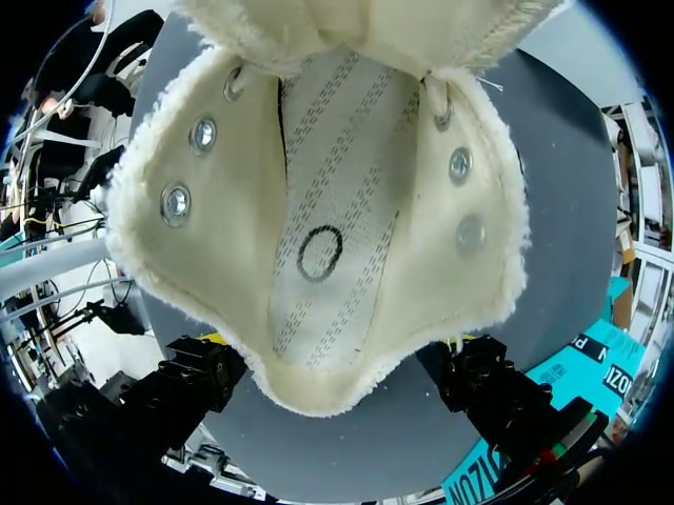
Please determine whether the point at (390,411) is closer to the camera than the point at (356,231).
No
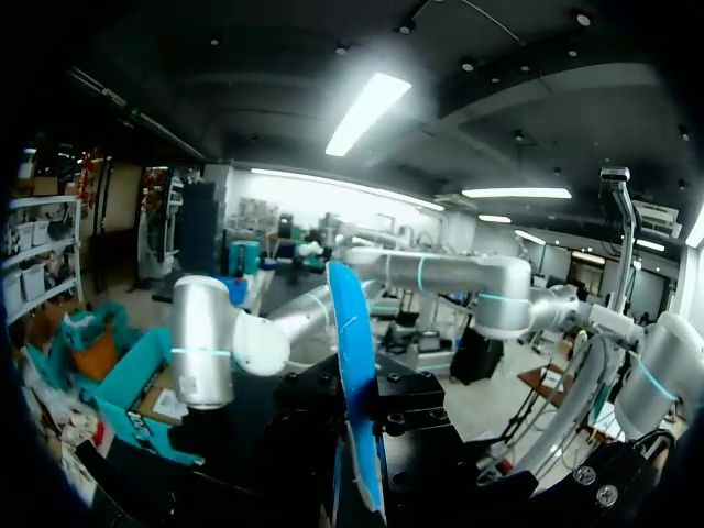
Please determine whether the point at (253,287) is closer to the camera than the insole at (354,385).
No
